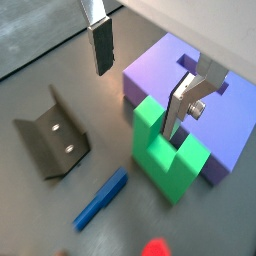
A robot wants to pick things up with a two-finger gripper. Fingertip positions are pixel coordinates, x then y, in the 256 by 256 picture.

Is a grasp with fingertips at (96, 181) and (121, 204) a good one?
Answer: Yes

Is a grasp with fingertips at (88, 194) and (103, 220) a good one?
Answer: Yes

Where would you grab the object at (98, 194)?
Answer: [[94, 186], [110, 213]]

